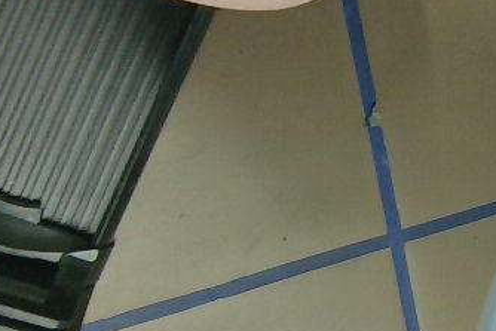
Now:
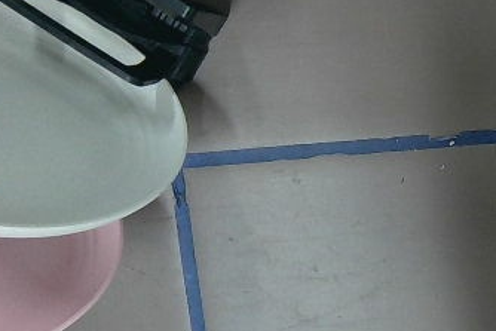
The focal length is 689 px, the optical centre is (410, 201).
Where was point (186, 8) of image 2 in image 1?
out of view
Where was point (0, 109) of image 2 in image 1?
out of view
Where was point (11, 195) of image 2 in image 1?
out of view
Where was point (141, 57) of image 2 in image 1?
out of view
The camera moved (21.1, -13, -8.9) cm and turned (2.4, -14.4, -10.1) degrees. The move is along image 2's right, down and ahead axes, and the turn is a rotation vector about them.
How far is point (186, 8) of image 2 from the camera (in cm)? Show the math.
Same point in image 1: out of view, so can't triangulate
Depth ≈ 38.4 cm
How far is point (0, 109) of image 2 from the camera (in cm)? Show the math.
Same point in image 1: out of view, so can't triangulate
Depth ≈ 38.0 cm
